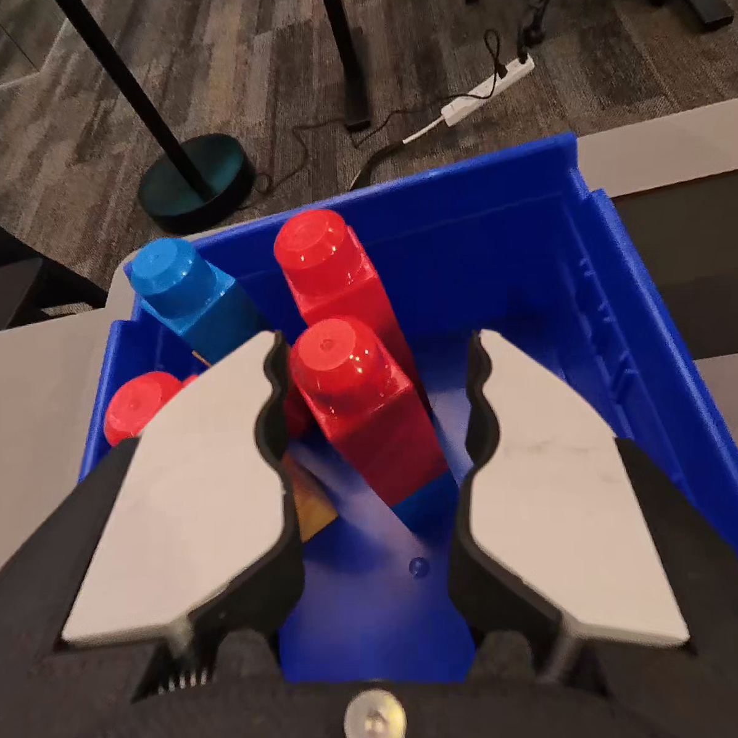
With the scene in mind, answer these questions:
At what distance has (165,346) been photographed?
0.250 meters

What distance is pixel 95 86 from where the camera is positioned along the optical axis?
2272 mm

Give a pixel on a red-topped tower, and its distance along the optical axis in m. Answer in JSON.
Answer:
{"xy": [363, 420], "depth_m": 0.139}

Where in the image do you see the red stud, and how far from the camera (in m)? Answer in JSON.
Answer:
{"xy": [136, 407], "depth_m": 0.151}

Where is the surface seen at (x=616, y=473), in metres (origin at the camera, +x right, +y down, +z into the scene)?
(0.041, 0.018, 0.082)

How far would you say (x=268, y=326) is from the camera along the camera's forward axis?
224 millimetres

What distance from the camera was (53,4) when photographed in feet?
9.670

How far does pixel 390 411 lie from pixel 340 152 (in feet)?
5.228

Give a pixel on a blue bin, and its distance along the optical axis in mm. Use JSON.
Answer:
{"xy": [639, 330], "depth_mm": 167}

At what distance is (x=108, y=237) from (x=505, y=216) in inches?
69.23

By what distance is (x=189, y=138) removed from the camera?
6.081 ft

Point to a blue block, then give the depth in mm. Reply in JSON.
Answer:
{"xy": [427, 503], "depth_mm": 214}

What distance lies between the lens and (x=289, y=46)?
78.16 inches

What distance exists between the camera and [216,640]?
0.065m

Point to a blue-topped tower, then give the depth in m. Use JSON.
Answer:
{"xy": [190, 292], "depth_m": 0.187}

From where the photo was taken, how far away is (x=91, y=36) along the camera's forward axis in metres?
1.233

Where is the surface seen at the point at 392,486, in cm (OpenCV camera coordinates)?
(0.9, 4.3, 18.2)

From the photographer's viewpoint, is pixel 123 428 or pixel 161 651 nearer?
pixel 161 651

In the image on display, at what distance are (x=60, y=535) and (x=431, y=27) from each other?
212.8 cm

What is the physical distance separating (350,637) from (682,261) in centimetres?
26.6
